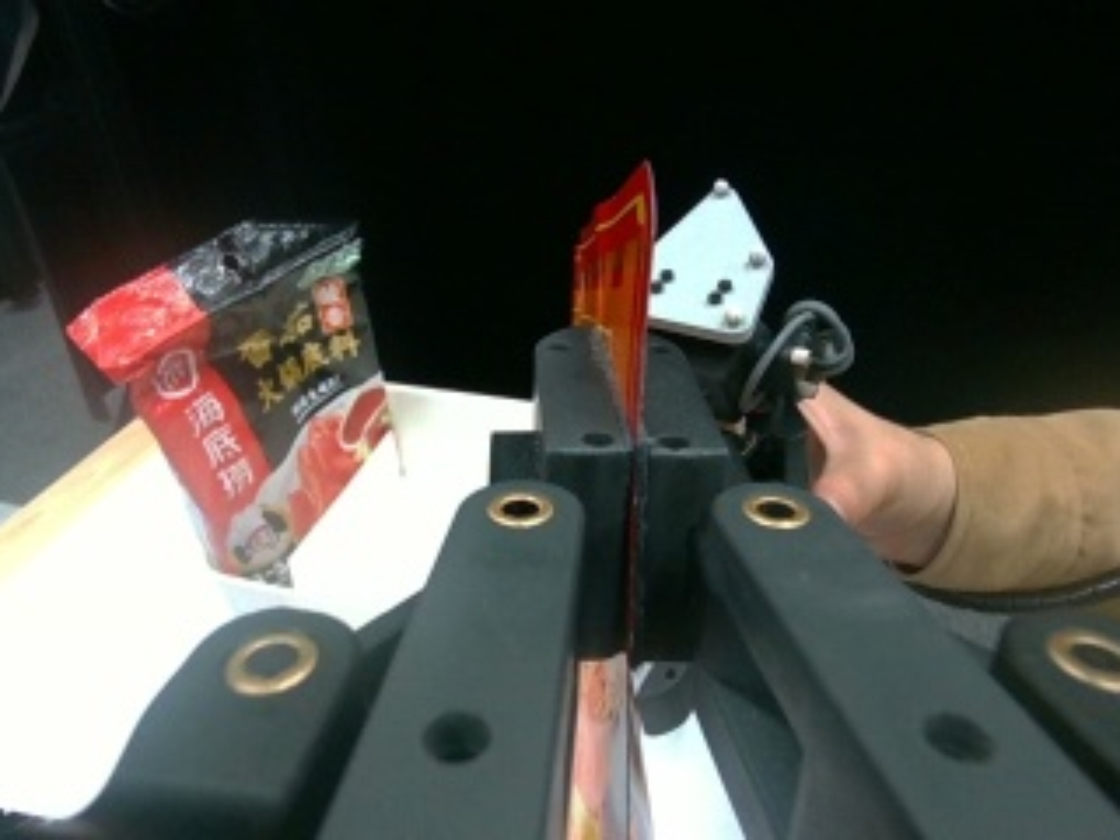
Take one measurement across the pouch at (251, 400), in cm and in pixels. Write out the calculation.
Actual size ≈ 13.5 cm
Opposite edges: (165, 455), (369, 326)
Size in pixels = sqrt((369 - 165)^2 + (455 - 326)^2) = 241 px
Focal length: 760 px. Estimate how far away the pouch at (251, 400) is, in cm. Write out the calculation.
Distance = focal length * actual size / size in pixels = 760 * 13.5 / 241 = 42.6 cm
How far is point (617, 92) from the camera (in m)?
0.807
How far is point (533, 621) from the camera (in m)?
0.062
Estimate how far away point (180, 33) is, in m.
1.122
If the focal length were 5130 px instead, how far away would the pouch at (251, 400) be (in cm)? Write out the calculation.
Distance = focal length * actual size / size in pixels = 5130 * 13.5 / 241 = 287.4 cm
